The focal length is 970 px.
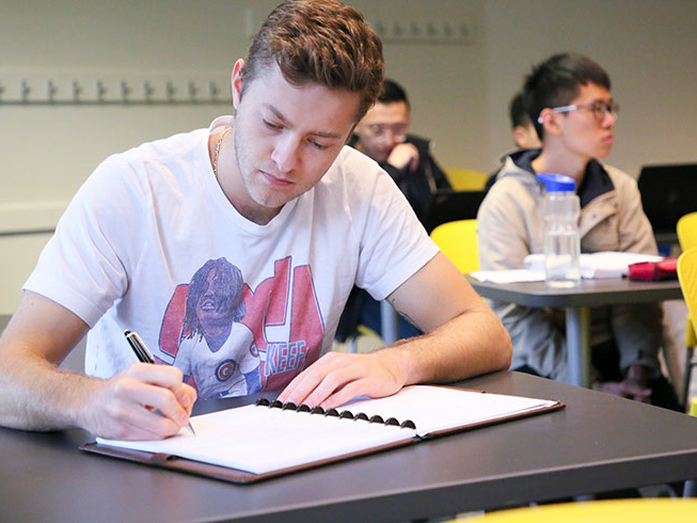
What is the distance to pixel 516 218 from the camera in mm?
2968

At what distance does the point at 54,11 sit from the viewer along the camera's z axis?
471 centimetres

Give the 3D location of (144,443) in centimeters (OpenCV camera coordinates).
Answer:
(-23, 20, 107)

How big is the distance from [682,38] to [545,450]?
6157 millimetres

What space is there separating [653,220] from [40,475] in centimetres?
421

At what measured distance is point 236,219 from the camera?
62.5 inches

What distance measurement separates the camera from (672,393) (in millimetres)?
2969

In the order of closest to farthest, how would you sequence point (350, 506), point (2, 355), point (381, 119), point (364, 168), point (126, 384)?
point (350, 506)
point (126, 384)
point (2, 355)
point (364, 168)
point (381, 119)

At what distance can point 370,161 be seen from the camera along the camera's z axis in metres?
1.80

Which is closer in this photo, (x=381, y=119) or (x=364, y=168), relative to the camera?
(x=364, y=168)

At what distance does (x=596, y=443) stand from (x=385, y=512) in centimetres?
28

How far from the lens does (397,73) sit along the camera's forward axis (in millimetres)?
5727

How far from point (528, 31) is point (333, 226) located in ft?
15.5

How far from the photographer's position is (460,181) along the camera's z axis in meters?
5.85

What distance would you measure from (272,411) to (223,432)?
110 millimetres

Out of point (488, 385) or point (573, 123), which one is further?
point (573, 123)

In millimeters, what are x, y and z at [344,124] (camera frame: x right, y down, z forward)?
(-7, -211, 1489)

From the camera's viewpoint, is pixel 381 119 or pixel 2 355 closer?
pixel 2 355

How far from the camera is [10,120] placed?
15.2ft

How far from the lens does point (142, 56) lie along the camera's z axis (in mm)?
4943

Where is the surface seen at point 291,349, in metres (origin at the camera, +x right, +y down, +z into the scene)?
(-0.09, 0.15, 1.59)

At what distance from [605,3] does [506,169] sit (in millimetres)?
3654

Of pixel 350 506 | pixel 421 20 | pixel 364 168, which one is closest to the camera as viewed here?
pixel 350 506
